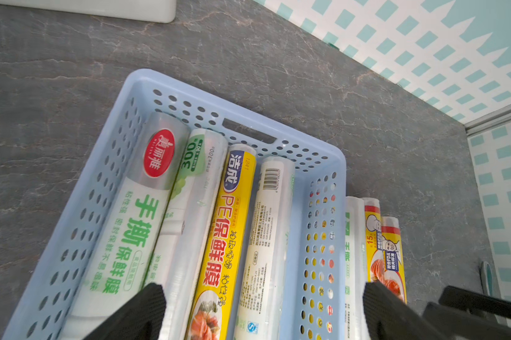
<question>How far ahead along the tool axis is the blue basket located at (x=312, y=322) from the TCP? [centimetres] No need to be exact. Tell me briefly.</question>
<answer>8 cm.</answer>
<question>Give me the fingertip distance to the red logo located at (x=162, y=145). [centimetres] No need to be exact. Tell me briefly.</question>
<answer>About 18 cm from the red logo located at (x=162, y=145).</answer>
<question>What is the lateral distance, with direction, from the gripper tips to the blue basket located at (x=312, y=322)? [centimetres] No need to be exact. Tell me briefly.</question>
<answer>Just about 6 cm right.</answer>
